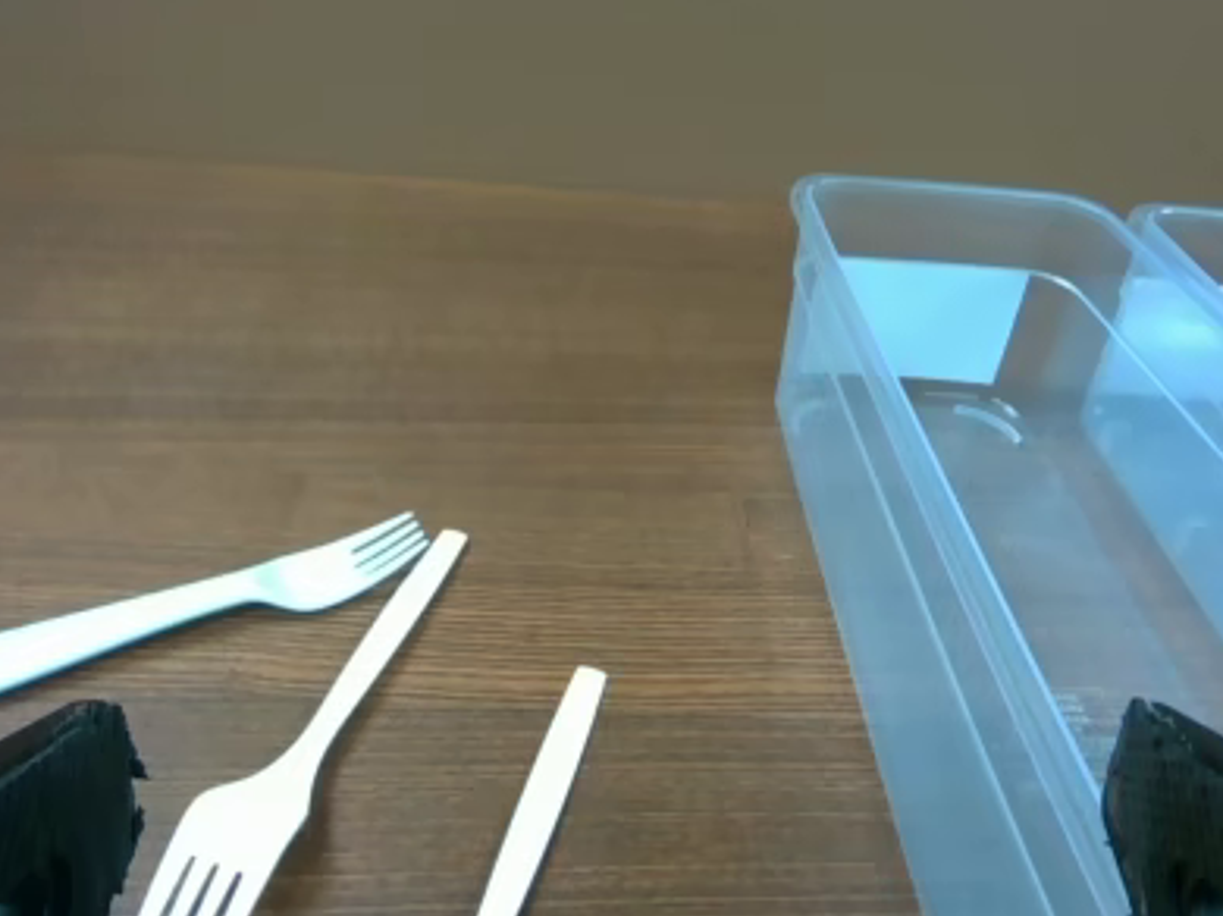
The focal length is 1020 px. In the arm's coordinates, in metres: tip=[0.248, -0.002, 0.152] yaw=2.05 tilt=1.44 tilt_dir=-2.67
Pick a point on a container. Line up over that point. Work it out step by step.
Container: pixel (1067, 456)
Where the gripper would land: below the image
Offset right in the image: about 0.205 m
Offset up in the image: about 0.286 m
Image right, in the arm's axes = (cos(yaw), sin(yaw)) = (cos(2.05), sin(2.05)) = (-0.461, 0.887)
Image up, in the arm's axes = (-sin(yaw), cos(yaw)) = (-0.887, -0.461)
Move = offset right * image right + offset up * image up = 0.205 * (-0.461, 0.887) + 0.286 * (-0.887, -0.461) = (-0.348, 0.050) m
New position = tip + move = (0.248, -0.002) + (-0.348, 0.050) = (-0.100, 0.048) m
Distance to move = sqrt((-0.348)^2 + 0.050^2) = 0.352 m
Lined up already (within 0.02 m)? 0.352 >= 0.02, so no
